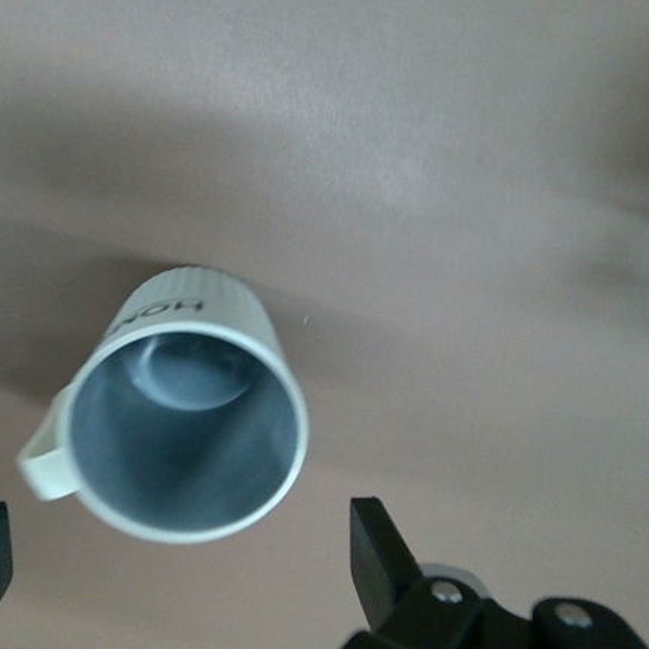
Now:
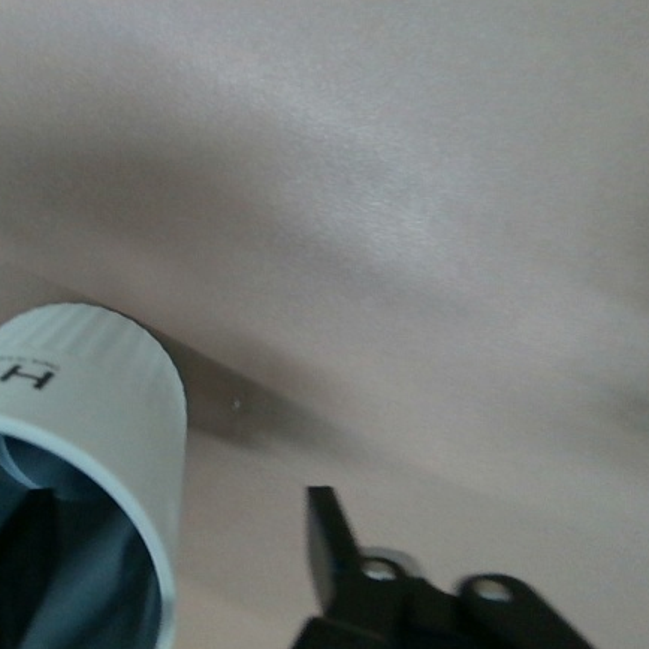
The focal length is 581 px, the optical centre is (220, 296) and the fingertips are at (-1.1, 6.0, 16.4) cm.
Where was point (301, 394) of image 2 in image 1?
[350, 306]
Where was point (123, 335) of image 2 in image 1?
[224, 280]
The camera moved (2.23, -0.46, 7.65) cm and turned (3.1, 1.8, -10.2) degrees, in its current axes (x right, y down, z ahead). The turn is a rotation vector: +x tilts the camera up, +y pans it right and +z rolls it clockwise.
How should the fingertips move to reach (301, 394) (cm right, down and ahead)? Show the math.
In image 1: (350, 306)
Lens distortion: small
Corrected for the turn = (350, 306) rotated by (-3.1, -1.8, 10.2) degrees = (325, 358)
Parallax in y = 358 - 394 = -36 px
Pixels from centre = 358 - 296 = 62 px
Depth = (focal length * move down - pixels from centre * move ahead) / parallax = (581 * (-0.46) - 62 * 7.65) / (-36) = (-267.26 - 474.3) / (-36) = -741.56 / (-36) = 20.6 cm
Right of the camera = (x - centre x) * depth / focal length = (301 - 220) * 20.6 / 581 = 2.9 cm
Down from the camera = (y - centre y) * depth / focal length = (394 - 296) * 20.6 / 581 = 3.5 cm
Offset = (right, down, depth) - fingertips = (2.9, 3.5, 20.6) - (-1.1, 6.0, 16.4) = (4.0, -2.5, 4.2) cm
Between the fingers? no
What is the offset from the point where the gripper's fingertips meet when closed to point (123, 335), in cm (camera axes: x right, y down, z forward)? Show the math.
In image 1: (224, 280)
Lens distortion: small
Corrected for the turn = (224, 280) rotated by (-3.1, -1.8, 10.2) degrees = (206, 311)
Parallax in x = 206 - 123 = 83 px
Pixels from centre = 206 - 220 = -14 px
Depth = (focal length * move right - pixels from centre * move ahead) / parallax = (581 * 2.23 - (-14) * 7.65) / 83 = (1295.63 - (-107.1)) / 83 = 1402.73 / 83 = 16.9 cm
Right of the camera = (x - centre x) * depth / focal length = (123 - 220) * 16.9 / 581 = -2.8 cm
Down from the camera = (y - centre y) * depth / focal length = (335 - 296) * 16.9 / 581 = 1.1 cm
Offset = (right, down, depth) - fingertips = (-2.8, 1.1, 16.9) - (-1.1, 6.0, 16.4) = (-1.7, -4.9, 0.5) cm
Between the fingers? no
